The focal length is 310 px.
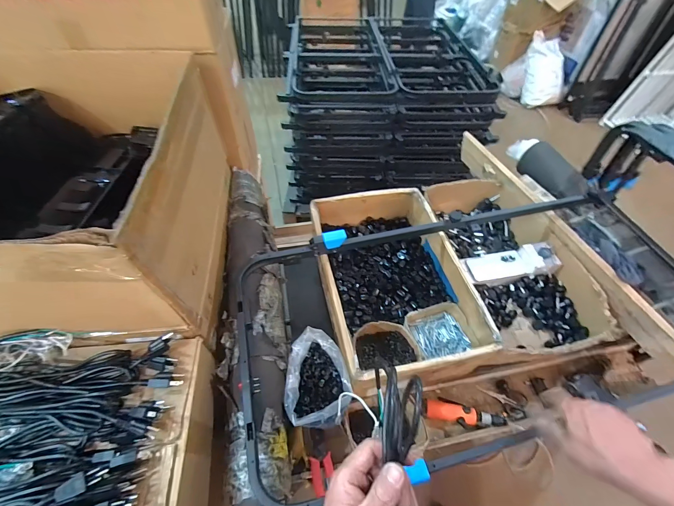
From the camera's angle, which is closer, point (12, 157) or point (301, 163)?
point (12, 157)

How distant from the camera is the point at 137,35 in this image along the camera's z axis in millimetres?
671

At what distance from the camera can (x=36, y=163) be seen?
645mm

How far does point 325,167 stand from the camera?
1725mm

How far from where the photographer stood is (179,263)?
0.52m

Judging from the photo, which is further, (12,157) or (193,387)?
(12,157)

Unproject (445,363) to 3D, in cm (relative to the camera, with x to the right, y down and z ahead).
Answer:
(23.0, 23.4, 64.8)

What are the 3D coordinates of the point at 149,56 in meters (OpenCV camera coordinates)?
(-0.427, -0.447, 0.698)

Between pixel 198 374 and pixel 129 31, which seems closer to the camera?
pixel 198 374

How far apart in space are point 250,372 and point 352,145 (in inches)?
52.61

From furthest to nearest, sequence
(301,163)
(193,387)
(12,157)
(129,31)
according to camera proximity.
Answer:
(301,163)
(129,31)
(12,157)
(193,387)

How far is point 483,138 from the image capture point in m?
1.57

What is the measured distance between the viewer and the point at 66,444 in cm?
48.5

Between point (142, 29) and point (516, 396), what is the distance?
4.110 ft

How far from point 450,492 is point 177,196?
1.40 meters

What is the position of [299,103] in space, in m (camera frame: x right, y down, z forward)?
(-0.176, -0.709, 1.456)

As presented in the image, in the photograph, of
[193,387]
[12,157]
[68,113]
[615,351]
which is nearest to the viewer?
[193,387]

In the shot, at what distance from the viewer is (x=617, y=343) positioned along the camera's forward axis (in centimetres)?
88.0

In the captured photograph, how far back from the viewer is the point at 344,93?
146.4cm

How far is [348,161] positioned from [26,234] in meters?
1.38

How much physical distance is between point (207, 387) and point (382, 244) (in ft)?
2.02

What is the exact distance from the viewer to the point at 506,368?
0.82 metres

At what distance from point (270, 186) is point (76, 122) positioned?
1.49 m
